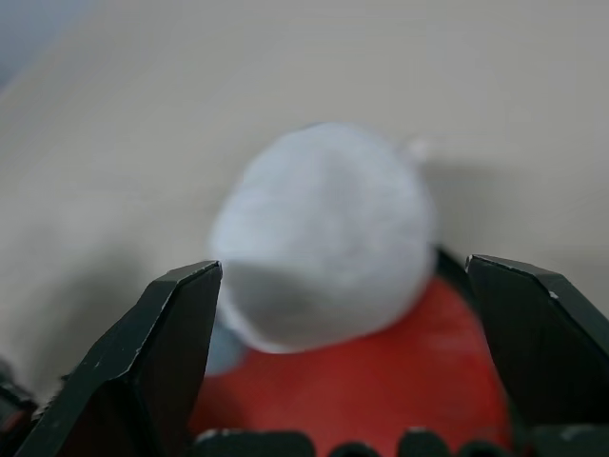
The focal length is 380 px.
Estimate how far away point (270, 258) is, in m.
0.10
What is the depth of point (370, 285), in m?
0.11
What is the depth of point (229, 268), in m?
0.11
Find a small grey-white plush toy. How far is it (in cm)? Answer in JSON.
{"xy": [322, 240], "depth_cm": 10.5}
